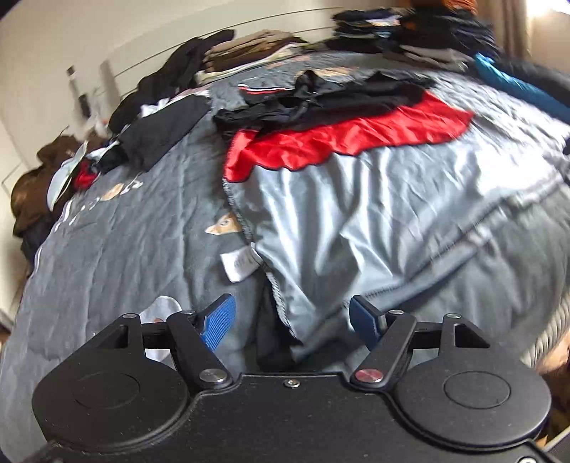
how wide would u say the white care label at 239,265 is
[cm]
4cm or so.
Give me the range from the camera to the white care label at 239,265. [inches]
9in or so.
